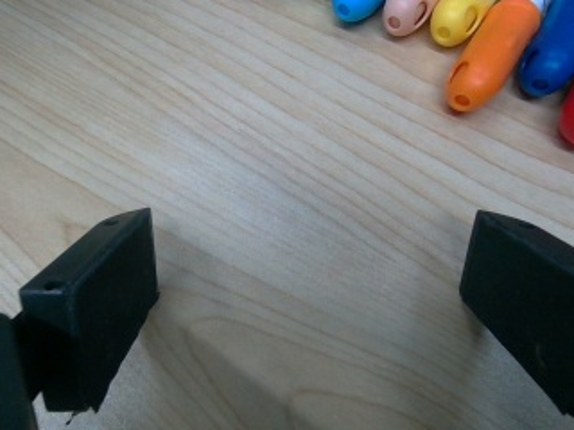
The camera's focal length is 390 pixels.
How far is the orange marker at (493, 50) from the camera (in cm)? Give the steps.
Actual size: about 1.5 cm
Endpoints: (474, 38), (515, 63)
Size in the image = sqrt((515 - 474)^2 + (63 - 38)^2) = 48 px
Distance = focal length * actual size / size in the image = 390 * 1.5 / 48 = 12.2 cm
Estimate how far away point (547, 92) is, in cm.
12.5
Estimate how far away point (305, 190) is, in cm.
11.6
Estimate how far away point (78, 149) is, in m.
0.123
